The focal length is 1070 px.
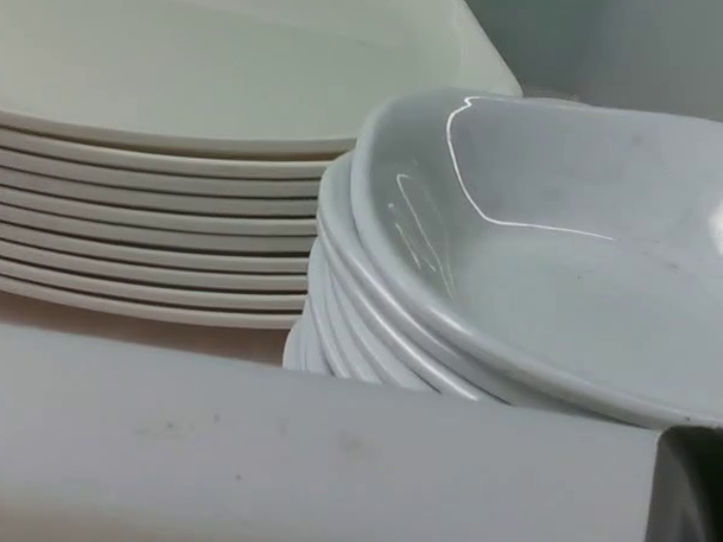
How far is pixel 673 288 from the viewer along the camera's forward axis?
25.8 centimetres

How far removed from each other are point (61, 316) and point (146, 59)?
10.1 cm

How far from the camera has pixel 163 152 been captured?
1.053 feet

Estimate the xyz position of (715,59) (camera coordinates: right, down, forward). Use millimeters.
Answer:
(145, -87, 443)

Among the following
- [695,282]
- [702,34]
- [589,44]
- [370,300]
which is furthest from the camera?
[589,44]

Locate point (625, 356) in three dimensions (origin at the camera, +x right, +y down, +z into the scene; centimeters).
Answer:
(5.6, 1.8, 23.0)

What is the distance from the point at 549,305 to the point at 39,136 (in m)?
0.17

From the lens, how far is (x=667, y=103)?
0.49 m

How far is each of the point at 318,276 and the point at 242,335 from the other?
0.501 ft

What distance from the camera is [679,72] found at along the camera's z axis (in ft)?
1.57

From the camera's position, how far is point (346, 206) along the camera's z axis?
0.708 ft

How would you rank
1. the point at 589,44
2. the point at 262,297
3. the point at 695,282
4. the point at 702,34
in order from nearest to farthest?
the point at 695,282 → the point at 262,297 → the point at 702,34 → the point at 589,44

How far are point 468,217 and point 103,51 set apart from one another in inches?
7.62

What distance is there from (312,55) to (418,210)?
191 mm

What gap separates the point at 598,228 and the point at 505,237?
0.084ft

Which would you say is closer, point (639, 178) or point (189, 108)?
point (639, 178)

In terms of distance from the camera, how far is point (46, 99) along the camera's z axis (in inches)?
14.15

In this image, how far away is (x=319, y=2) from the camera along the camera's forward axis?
1.515 ft

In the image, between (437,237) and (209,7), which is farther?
(209,7)

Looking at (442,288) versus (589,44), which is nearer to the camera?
(442,288)

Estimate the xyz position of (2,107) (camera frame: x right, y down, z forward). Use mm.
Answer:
(-108, -49, 320)

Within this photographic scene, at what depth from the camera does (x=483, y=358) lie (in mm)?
184

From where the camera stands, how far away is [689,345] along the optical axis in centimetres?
23.8
